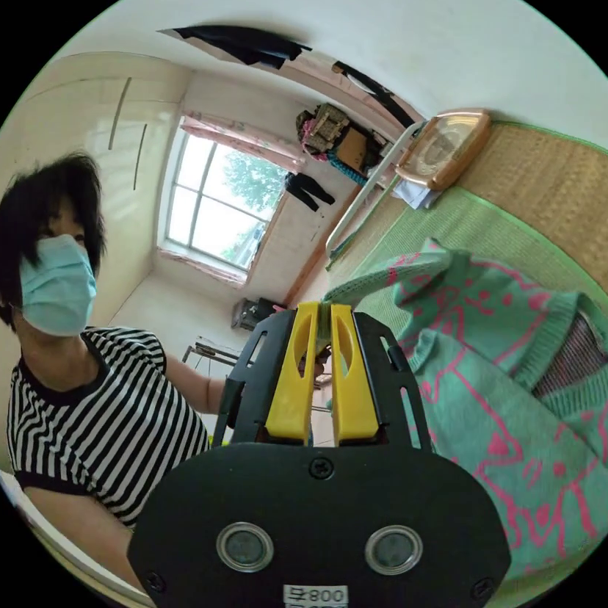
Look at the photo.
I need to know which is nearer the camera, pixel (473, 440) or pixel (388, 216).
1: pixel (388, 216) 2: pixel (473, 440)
2
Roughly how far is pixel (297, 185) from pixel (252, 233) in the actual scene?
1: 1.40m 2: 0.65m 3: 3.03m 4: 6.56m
1
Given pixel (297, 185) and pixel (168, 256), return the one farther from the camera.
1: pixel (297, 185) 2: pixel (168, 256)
2
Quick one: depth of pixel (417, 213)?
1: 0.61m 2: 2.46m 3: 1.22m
1
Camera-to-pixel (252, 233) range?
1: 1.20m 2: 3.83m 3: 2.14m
2
